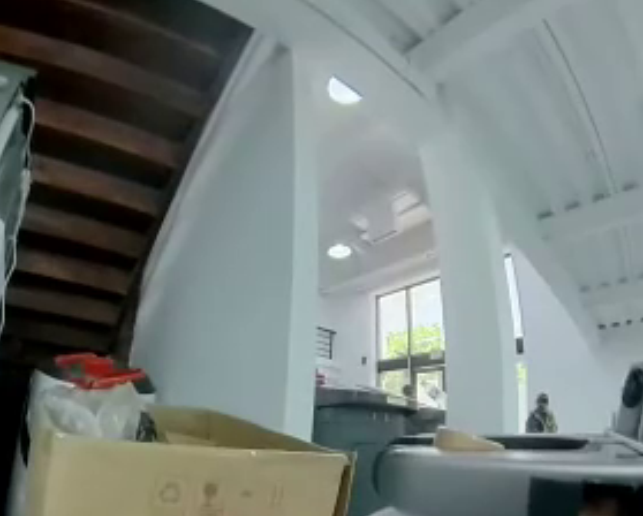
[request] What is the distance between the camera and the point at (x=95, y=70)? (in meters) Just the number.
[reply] 1.290
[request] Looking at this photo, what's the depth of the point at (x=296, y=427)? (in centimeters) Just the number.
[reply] 80.9
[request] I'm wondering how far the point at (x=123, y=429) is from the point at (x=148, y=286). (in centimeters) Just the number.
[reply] 185.2
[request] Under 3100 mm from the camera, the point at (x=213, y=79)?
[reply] yes
